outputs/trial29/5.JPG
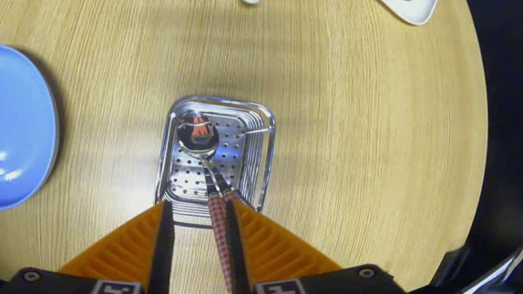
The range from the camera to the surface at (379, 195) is 13 in.
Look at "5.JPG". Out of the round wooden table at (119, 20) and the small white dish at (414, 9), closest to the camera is the round wooden table.
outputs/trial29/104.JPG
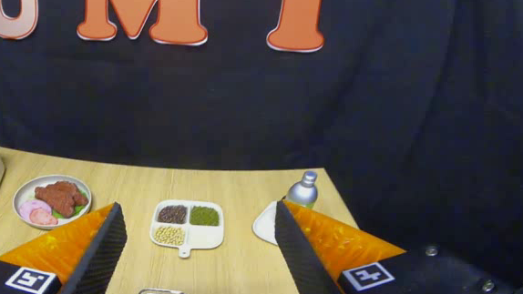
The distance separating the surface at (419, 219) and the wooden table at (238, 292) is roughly 28 in.
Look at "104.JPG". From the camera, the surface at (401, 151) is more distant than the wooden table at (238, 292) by 18 in.
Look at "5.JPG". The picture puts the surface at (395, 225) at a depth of 13 in.
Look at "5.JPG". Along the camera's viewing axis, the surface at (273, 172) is 12 in out.
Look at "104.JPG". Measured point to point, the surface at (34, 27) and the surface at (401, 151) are 47 in apart.
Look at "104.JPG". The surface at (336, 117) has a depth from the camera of 34 in.
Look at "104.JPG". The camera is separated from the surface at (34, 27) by 22 in.
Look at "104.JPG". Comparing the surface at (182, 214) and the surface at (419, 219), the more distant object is the surface at (419, 219).
